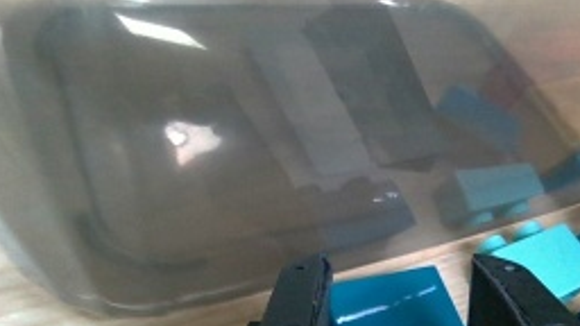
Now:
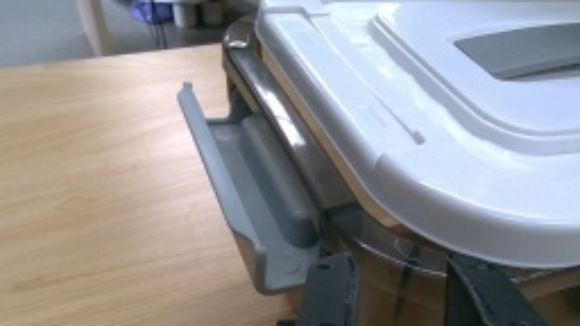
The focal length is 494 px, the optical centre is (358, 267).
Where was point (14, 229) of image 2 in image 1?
out of view
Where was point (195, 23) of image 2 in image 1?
out of view
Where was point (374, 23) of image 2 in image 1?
out of view
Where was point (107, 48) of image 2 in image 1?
out of view
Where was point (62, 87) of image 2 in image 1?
out of view
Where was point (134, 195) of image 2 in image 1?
out of view
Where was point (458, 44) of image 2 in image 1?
out of view
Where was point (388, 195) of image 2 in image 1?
out of view
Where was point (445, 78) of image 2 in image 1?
out of view
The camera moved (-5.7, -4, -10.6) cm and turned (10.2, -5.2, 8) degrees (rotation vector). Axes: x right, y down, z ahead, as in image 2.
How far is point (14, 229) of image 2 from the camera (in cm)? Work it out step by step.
Match in image 1: out of view, so can't triangulate
Depth by eye ≈ 27.4 cm
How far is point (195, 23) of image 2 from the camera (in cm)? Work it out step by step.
Match in image 1: out of view, so can't triangulate
Depth by eye ≈ 203.9 cm
